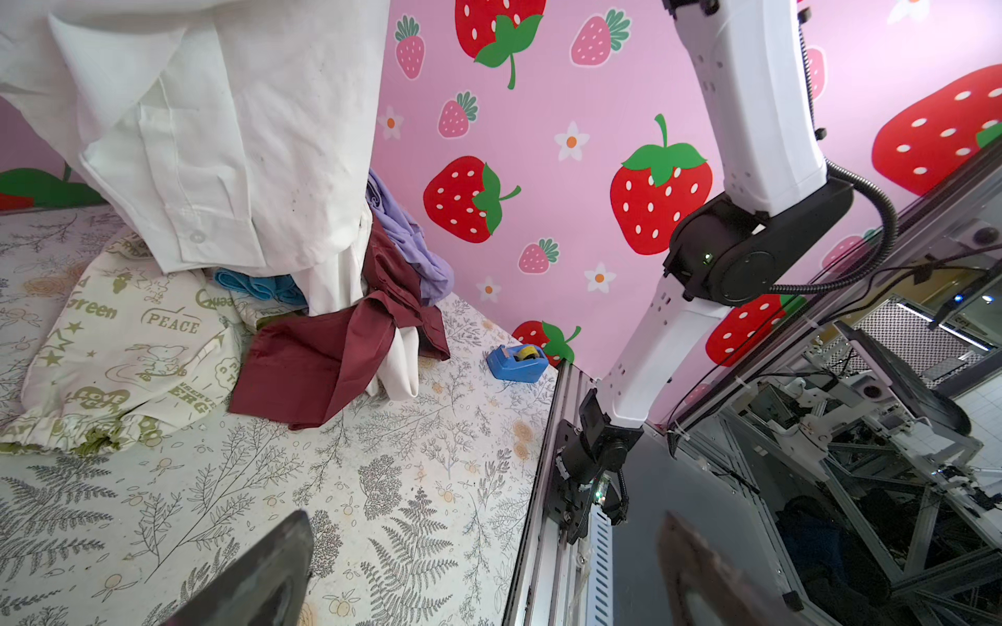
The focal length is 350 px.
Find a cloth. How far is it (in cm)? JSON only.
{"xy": [314, 359], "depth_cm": 42.9}
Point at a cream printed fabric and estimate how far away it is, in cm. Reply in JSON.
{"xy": [133, 368], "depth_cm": 33.2}
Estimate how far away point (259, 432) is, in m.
0.374
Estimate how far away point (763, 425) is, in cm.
109.5
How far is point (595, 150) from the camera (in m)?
0.636
